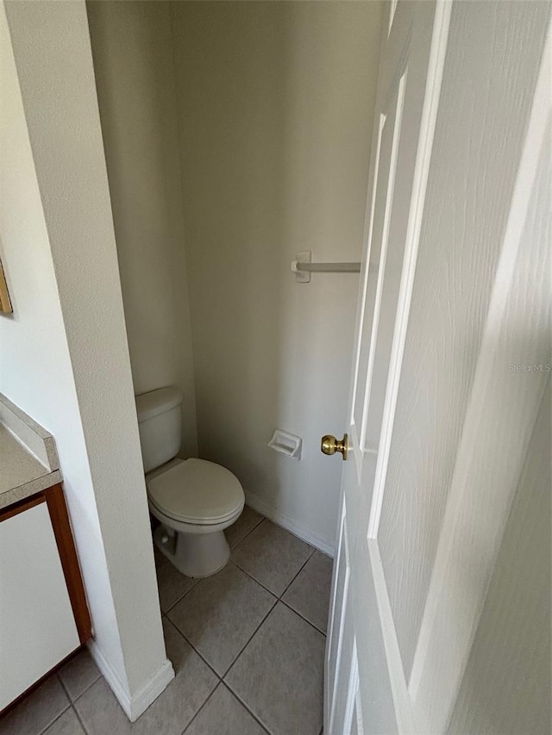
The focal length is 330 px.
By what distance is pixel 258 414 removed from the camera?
69.7 inches

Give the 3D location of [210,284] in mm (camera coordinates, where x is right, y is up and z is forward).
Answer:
(-350, 439, 1732)

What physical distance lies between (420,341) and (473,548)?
195mm

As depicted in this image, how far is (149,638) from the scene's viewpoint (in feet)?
3.56

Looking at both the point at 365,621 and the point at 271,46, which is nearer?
the point at 365,621

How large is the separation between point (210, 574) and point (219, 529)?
359 millimetres

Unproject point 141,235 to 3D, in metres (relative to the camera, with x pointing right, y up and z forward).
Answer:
(-0.64, 0.63, 1.55)

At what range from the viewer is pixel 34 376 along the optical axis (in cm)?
88

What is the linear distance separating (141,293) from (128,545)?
1.13m

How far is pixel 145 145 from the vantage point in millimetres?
1487

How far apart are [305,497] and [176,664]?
0.84m

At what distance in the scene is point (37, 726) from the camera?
1.06 metres

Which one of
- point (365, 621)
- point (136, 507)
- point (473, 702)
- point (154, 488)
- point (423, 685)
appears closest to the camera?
point (473, 702)

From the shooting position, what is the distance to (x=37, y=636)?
1034 mm

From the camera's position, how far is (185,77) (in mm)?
1499

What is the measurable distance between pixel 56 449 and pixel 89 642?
851mm

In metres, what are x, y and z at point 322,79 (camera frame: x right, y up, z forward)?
(0.17, 1.04, 1.18)

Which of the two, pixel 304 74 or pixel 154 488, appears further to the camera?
pixel 154 488

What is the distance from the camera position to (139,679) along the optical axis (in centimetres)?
108

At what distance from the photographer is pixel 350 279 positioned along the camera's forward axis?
1.29 m

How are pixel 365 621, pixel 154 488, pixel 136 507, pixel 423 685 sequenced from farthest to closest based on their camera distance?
pixel 154 488 > pixel 136 507 > pixel 365 621 > pixel 423 685

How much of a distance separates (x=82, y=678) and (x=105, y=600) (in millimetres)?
479

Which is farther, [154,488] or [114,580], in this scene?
[154,488]
